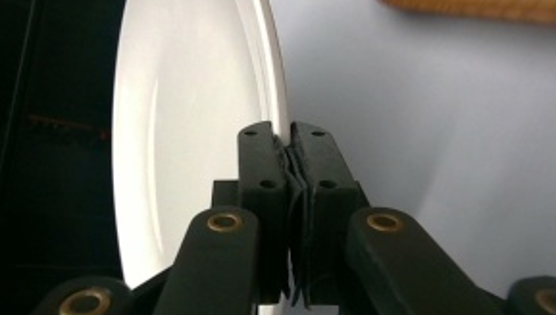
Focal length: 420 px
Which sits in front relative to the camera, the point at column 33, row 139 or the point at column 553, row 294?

Going with the point at column 553, row 294.

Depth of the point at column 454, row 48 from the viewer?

16.6 cm from the camera.

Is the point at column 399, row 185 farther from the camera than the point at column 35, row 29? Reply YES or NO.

NO

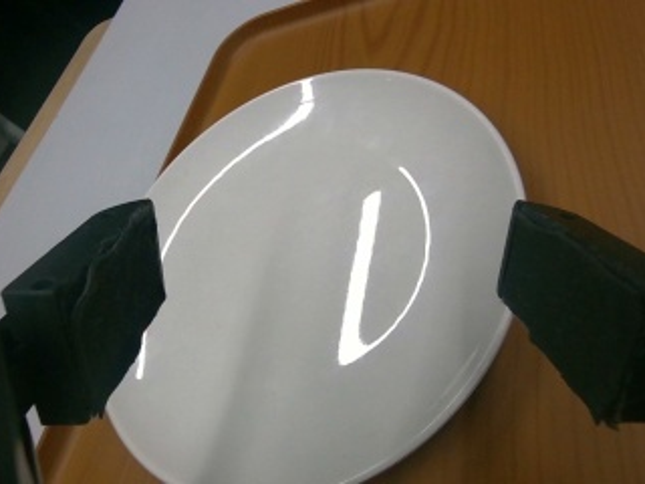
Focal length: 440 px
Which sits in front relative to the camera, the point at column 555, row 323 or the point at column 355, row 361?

Going with the point at column 555, row 323.

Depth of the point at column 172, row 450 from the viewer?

16.3 cm from the camera.

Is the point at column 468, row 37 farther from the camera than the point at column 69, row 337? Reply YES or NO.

YES

